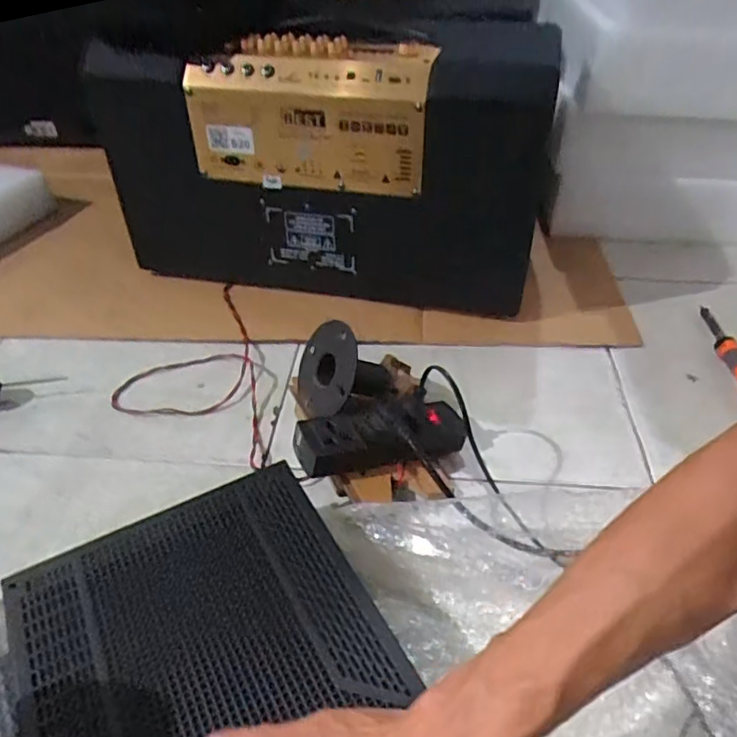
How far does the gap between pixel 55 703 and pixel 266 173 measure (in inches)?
22.64

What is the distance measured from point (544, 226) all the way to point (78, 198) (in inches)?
30.44

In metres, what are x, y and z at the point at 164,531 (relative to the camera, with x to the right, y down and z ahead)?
(-0.163, 0.130, 0.484)

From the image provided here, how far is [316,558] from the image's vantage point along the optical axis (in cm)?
46.7

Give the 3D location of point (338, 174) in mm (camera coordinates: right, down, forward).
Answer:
(-35, -227, 711)

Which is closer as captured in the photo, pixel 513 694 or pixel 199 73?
pixel 513 694

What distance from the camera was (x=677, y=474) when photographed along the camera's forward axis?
1.082 feet

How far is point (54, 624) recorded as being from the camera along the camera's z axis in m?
0.428

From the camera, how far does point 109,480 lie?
24.14 inches

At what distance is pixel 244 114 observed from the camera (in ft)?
2.254

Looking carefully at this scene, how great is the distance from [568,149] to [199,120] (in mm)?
492

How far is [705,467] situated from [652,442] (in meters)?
0.352

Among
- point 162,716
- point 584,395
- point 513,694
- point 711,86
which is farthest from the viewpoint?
point 711,86

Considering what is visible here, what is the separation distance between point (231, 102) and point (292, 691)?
23.33 inches

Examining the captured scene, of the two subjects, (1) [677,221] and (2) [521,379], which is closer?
(2) [521,379]

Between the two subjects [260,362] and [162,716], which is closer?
[162,716]

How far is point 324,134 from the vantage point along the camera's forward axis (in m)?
0.681

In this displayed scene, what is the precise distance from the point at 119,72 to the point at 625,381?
702 mm

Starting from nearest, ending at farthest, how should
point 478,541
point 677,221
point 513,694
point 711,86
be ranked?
1. point 513,694
2. point 478,541
3. point 711,86
4. point 677,221

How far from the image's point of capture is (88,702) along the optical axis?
390 millimetres

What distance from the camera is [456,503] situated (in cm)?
53.2

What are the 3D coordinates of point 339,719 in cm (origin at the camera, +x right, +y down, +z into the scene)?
(-1.6, 19.3, 33.3)

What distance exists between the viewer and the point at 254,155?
2.370 ft
